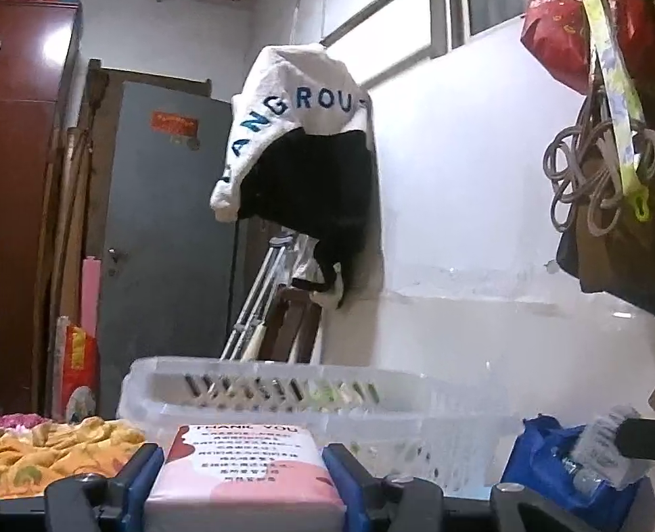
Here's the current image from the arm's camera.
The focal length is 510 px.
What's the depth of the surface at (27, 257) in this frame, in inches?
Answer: around 81.7 in
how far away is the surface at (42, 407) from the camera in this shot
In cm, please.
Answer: around 217.7 cm
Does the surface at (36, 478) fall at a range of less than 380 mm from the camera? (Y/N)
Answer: N
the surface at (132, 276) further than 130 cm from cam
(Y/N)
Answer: Y
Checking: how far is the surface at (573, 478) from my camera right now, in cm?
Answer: around 69.1 cm
